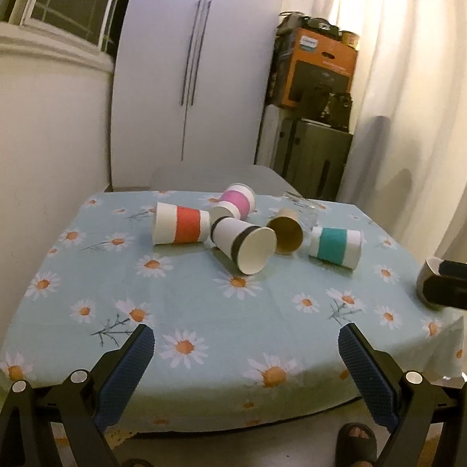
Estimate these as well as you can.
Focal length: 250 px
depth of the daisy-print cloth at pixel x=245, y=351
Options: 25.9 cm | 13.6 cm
25.9 cm
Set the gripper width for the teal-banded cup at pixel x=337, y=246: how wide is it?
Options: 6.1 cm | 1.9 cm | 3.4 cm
6.1 cm
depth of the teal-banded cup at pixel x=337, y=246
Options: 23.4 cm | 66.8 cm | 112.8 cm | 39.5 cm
39.5 cm
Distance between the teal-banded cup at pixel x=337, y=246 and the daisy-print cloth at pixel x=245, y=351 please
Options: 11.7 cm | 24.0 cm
24.0 cm
